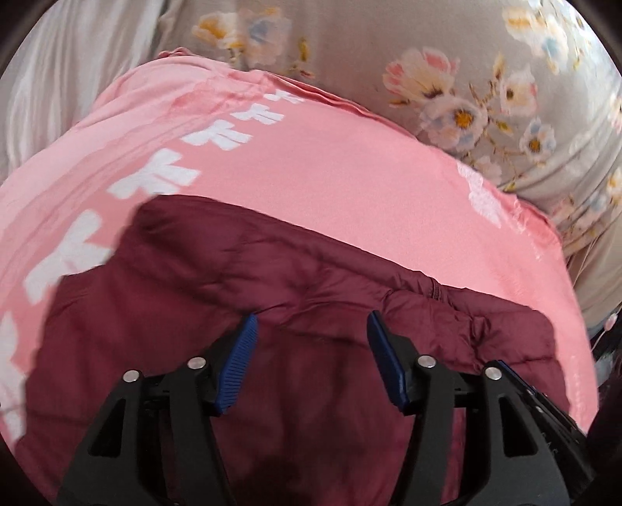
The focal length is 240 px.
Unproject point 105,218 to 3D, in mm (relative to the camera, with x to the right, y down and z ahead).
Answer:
(-209, -36, 176)

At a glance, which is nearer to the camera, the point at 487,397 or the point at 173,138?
the point at 487,397

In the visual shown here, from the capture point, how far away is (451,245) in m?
0.314

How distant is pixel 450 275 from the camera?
0.267 metres

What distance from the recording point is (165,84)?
0.348 metres

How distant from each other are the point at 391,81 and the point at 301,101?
9.64 inches

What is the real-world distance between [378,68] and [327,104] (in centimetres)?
17.7

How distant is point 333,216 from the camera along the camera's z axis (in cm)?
28.1

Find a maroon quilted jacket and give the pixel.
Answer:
(233, 265)

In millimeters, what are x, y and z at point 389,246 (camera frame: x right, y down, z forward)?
(93, -7, 274)

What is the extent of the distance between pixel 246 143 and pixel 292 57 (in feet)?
1.261

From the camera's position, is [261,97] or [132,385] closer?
[132,385]

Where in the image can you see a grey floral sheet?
[486,78]

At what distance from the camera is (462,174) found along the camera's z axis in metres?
0.571

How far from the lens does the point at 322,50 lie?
0.449m

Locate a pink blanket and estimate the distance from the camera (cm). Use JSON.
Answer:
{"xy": [331, 164], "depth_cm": 36.7}

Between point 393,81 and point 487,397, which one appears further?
point 393,81

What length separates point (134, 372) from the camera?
0.061 m

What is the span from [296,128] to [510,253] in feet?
1.705

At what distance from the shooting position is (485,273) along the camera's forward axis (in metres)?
0.298
